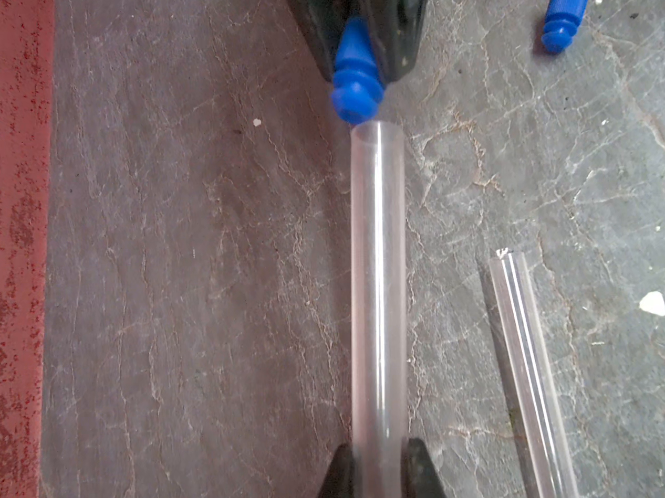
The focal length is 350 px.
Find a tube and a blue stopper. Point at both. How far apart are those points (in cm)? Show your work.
Tube: pixel (511, 278), depth ≈ 16.1 cm
Blue stopper: pixel (567, 7), depth ≈ 15.1 cm
Offset in the image plane ≈ 11.1 cm
Depth offset = 16.1 - 15.1 = 1.0 cm
Straight-line distance = √(offset in the image plane² + depth offset²) = √(11.1² + 1.0²) = 11.1 cm
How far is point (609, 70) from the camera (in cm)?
15.3
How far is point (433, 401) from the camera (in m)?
0.170
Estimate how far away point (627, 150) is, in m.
0.147
